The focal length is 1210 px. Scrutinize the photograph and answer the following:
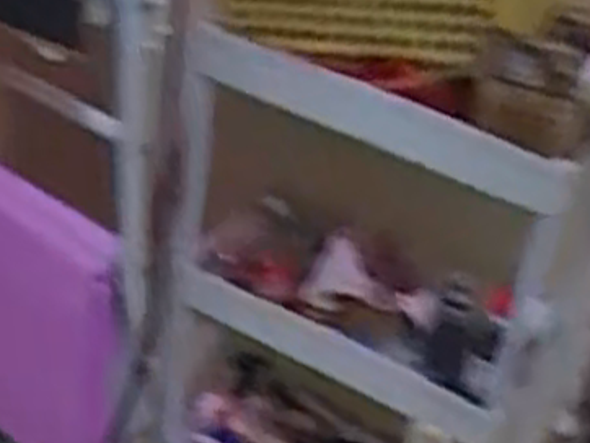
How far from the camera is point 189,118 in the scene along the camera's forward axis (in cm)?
122.1

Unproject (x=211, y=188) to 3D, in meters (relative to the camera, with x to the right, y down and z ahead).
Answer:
(-0.097, -0.038, 1.390)

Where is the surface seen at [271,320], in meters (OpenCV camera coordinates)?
(-0.022, 0.091, 1.112)

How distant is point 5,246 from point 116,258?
148mm

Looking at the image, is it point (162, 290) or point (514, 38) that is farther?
point (162, 290)

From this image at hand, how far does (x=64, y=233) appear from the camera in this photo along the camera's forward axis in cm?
122.6

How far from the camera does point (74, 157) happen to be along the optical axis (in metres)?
1.17

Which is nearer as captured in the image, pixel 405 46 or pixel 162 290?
pixel 405 46

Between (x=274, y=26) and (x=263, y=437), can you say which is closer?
(x=274, y=26)

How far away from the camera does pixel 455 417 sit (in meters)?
1.10

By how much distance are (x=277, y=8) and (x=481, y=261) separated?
0.36 m

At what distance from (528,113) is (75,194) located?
19.46 inches

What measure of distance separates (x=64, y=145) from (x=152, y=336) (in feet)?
0.77

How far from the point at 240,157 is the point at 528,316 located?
0.39m

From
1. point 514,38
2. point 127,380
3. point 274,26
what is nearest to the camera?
point 514,38

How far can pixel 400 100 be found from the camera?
0.96 metres

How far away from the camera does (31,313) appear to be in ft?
4.35

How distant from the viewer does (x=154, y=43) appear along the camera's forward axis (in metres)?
1.07

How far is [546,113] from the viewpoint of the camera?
0.92 metres

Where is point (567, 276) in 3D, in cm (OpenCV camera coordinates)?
(27.2, 5.5, 121.5)

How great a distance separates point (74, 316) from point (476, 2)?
0.59 m

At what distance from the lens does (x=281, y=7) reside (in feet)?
3.33

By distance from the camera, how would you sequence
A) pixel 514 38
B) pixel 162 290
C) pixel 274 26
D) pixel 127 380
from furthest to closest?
pixel 127 380
pixel 162 290
pixel 274 26
pixel 514 38
